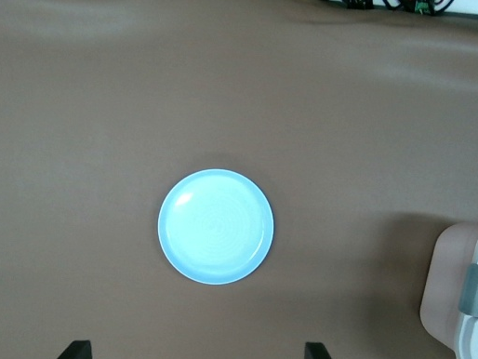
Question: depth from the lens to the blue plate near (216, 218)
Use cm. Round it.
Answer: 59 cm

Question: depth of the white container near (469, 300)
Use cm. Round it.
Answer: 45 cm

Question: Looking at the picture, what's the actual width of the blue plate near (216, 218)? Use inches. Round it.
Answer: 7 in

